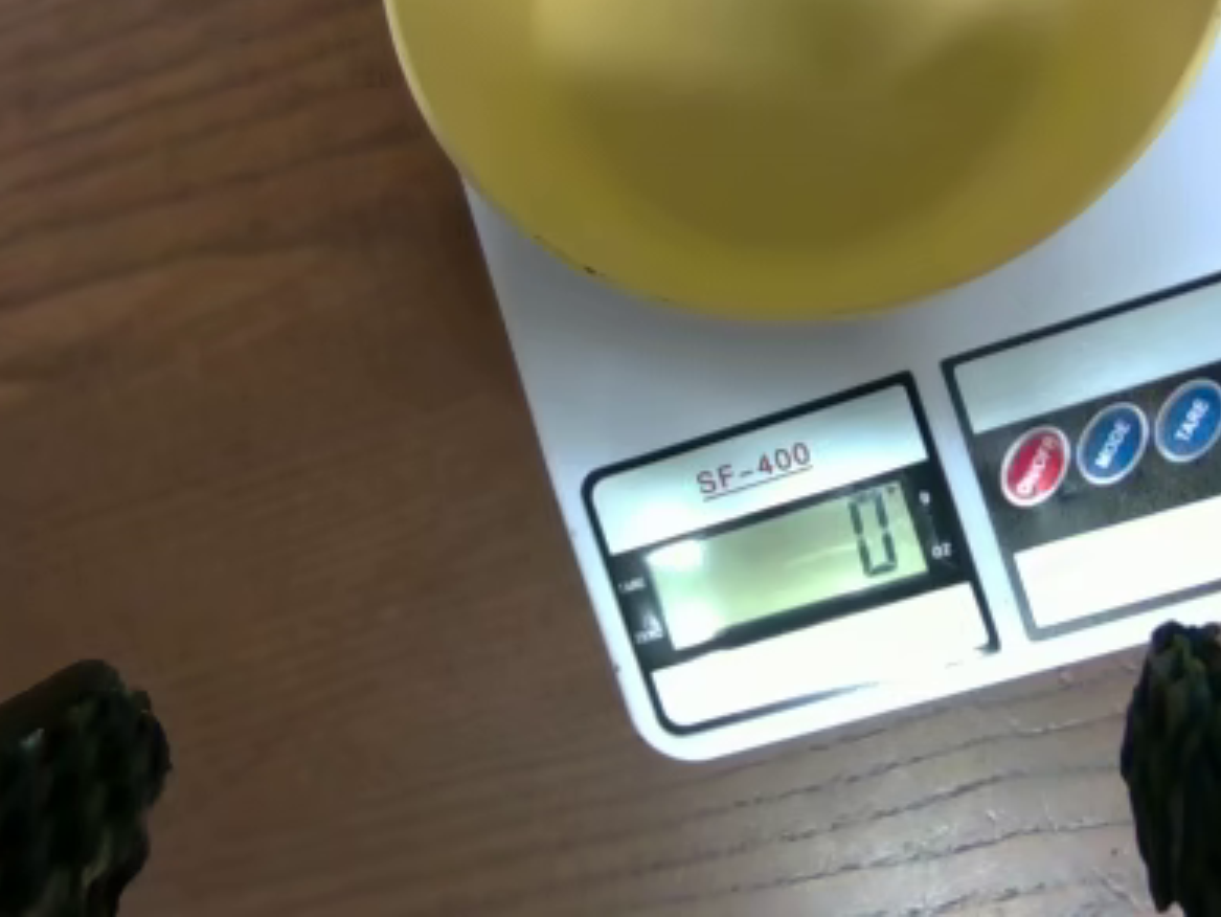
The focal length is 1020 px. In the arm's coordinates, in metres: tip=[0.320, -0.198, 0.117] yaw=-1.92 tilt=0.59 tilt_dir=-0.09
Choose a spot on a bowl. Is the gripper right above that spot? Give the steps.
Bowl: at (820, 39)
Spot straight below the gripper: (724, 584)
Offset right in the picture ≈ 0.020 m
Offset up in the picture ≈ 0.099 m
Picture right, in the arm's axes = (cos(yaw), sin(yaw)) = (cos(-1.92), sin(-1.92)) = (-0.342, -0.940)
Picture up, in the arm's axes = (-sin(yaw), cos(yaw)) = (0.940, -0.342)
Move = offset right · picture right + offset up · picture up = 0.020 · (-0.342, -0.940) + 0.099 · (0.940, -0.342) = (0.086, -0.053) m
Target = tip + move = (0.320, -0.198) + (0.086, -0.053) = (0.406, -0.251) m
Length of the move = √(0.086² + (-0.053)²) = 0.101 m
Lined up (within 0.02 m)? 0.101 ≥ 0.02, so no
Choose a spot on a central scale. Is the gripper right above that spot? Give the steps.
Central scale: at (1134, 541)
Spot straight below the gripper: (724, 584)
Offset right in the picture ≈ 0.076 m
Offset up in the picture ≈ 0.010 m
Picture right, in the arm's axes = (cos(yaw), sin(yaw)) = (cos(-1.92), sin(-1.92)) = (-0.342, -0.940)
Picture up, in the arm's axes = (-sin(yaw), cos(yaw)) = (0.940, -0.342)
Move = offset right · picture right + offset up · picture up = 0.076 · (-0.342, -0.940) + 0.010 · (0.940, -0.342) = (-0.017, -0.075) m
Target = tip + move = (0.320, -0.198) + (-0.017, -0.075) = (0.303, -0.273) m
Length of the move = √((-0.017)² + (-0.075)²) = 0.077 m
Lined up (within 0.02 m)? 0.077 ≥ 0.02, so no
